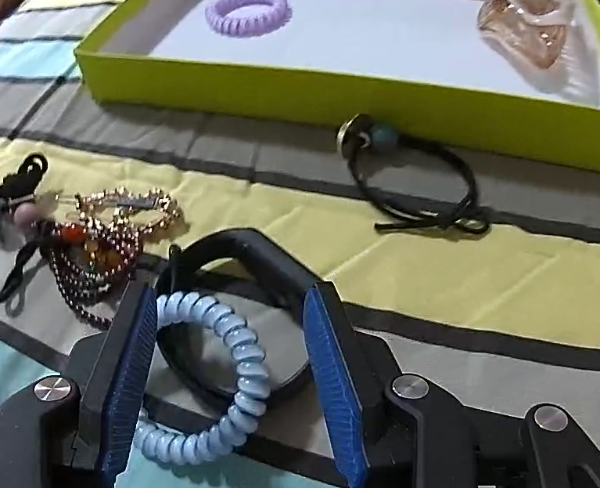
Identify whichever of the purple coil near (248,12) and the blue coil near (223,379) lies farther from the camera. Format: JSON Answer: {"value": "purple coil"}
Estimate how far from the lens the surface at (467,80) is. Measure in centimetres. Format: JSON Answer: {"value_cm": 22.2}
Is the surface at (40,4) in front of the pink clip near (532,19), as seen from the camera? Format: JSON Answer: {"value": false}
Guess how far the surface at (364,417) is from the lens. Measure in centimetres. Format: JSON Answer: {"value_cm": 7.9}
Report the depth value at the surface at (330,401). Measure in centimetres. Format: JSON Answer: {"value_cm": 9.4}
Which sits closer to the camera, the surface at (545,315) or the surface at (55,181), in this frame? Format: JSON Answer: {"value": "surface at (545,315)"}
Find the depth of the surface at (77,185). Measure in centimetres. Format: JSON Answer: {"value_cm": 21.0}
